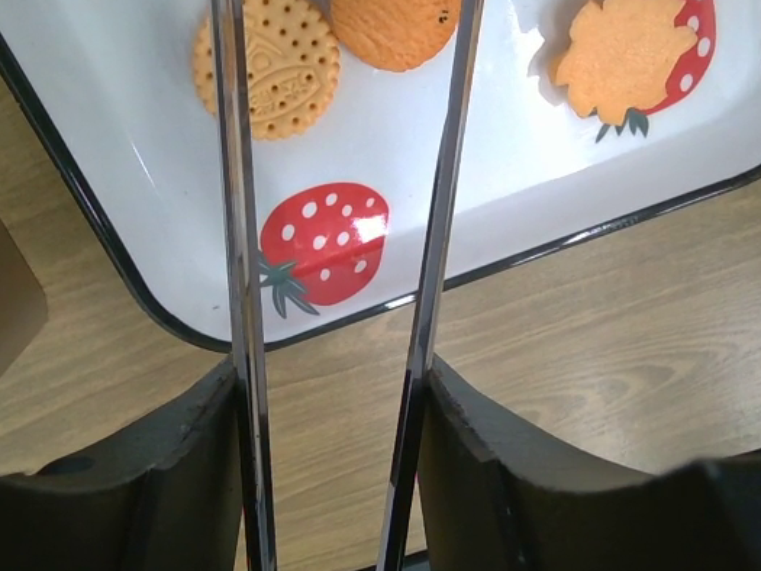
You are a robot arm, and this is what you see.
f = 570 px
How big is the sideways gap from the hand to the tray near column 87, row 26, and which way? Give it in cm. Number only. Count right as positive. -8
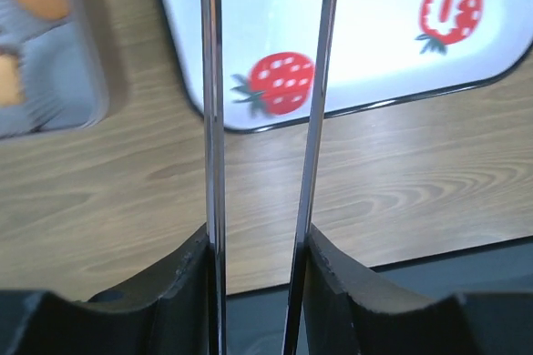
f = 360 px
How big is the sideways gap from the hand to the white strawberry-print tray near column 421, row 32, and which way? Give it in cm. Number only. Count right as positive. 12
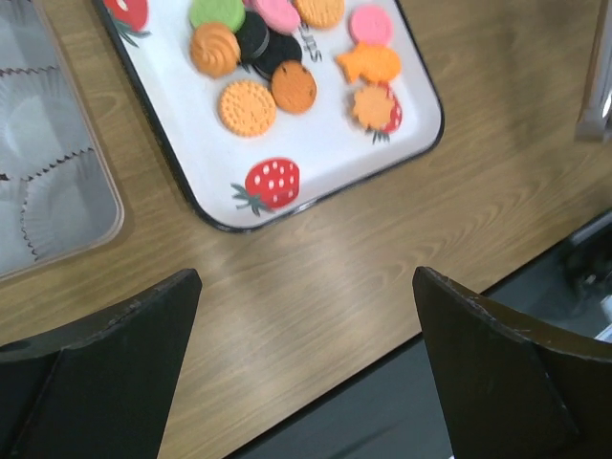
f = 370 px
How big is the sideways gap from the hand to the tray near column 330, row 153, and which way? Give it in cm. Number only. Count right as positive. 2
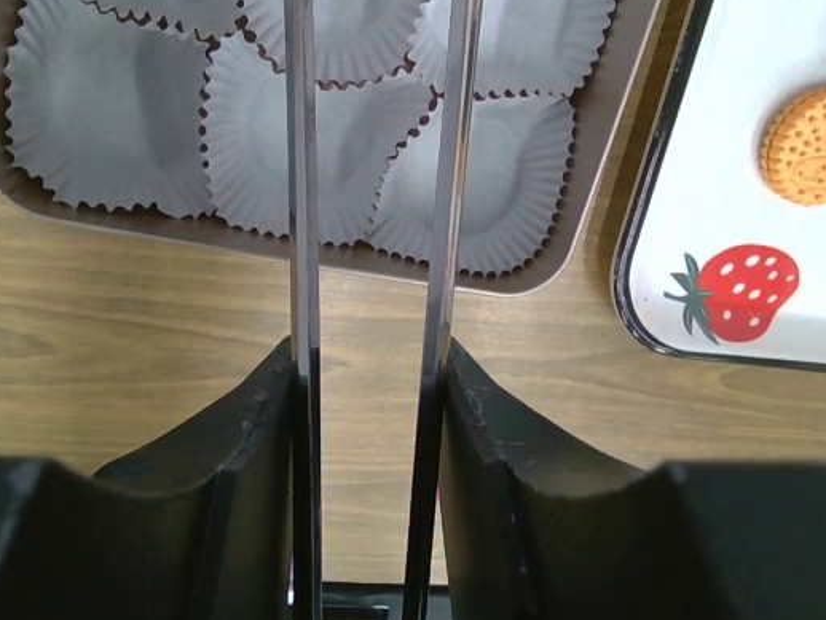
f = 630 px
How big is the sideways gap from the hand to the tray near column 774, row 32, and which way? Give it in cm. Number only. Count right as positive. 16
